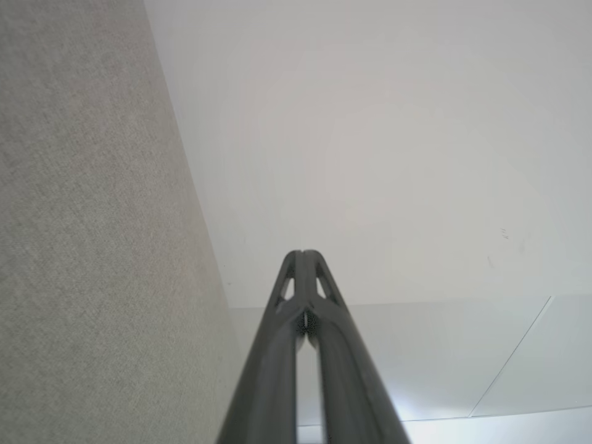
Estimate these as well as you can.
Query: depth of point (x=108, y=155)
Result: 8.9 inches.
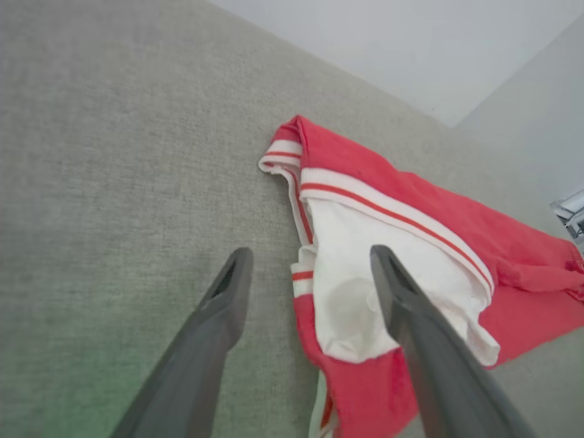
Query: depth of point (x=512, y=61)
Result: 24.3 inches.
